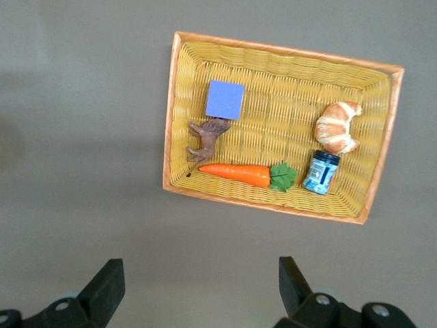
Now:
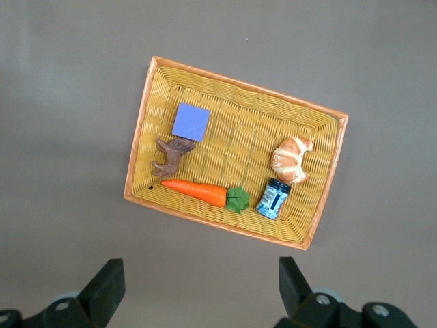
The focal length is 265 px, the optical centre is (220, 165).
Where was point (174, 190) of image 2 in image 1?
[213, 175]
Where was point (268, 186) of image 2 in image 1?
[314, 160]
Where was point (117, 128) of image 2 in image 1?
[146, 117]
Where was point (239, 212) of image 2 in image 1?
[284, 190]
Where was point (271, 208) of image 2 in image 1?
[320, 183]
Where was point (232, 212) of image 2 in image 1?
[277, 192]
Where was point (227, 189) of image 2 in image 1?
[269, 168]
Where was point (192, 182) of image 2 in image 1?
[231, 164]
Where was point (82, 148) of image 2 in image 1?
[114, 142]
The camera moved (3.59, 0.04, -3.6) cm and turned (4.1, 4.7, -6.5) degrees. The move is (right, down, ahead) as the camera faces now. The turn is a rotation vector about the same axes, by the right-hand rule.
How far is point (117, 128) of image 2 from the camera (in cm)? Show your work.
Same point in image 1: (146, 117)
Lens distortion: small
Without the rotation = (146, 117) rotated by (-4.1, -4.7, 6.5) degrees = (128, 126)
Shift in x = 128 - 117 = 11 px
Pixels from centre = 128 - 220 = -92 px
Depth = (focal length * move right - pixels from centre * move ahead) / shift = (265 * 3.59 - (-92) * (-3.6)) / 11 = (951.35 - 331.2) / 11 = 620.15 / 11 = 56.4 cm
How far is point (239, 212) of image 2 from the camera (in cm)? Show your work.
Same point in image 1: (284, 190)
Lens distortion: small
Without the rotation = (284, 190) rotated by (-4.1, -4.7, 6.5) degrees = (258, 215)
Shift in x = 258 - 239 = 19 px
Pixels from centre = 258 - 220 = 38 px
Depth = (focal length * move right - pixels from centre * move ahead) / shift = (265 * 3.59 - 38 * (-3.6)) / 19 = (951.35 - (-136.8)) / 19 = 1088.15 / 19 = 57.3 cm
